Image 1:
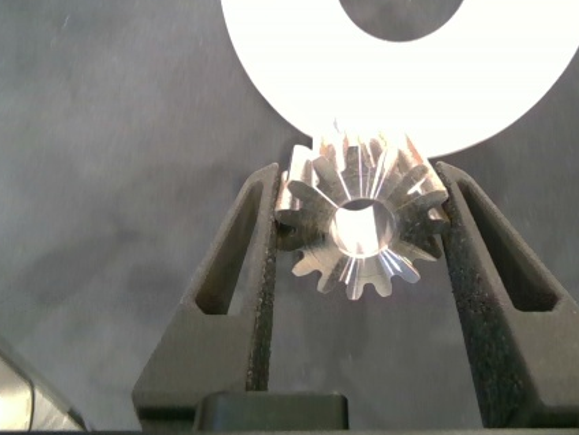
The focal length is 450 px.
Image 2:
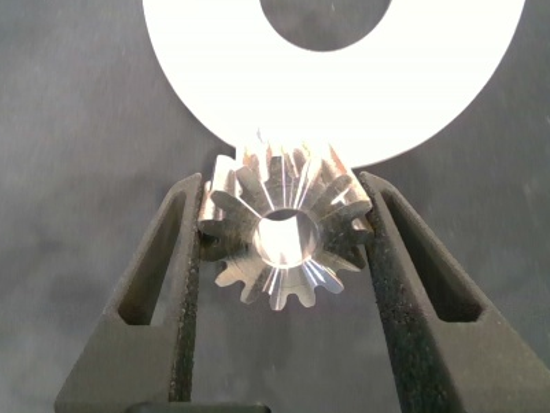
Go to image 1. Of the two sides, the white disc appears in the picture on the right.
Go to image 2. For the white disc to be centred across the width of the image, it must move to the left.
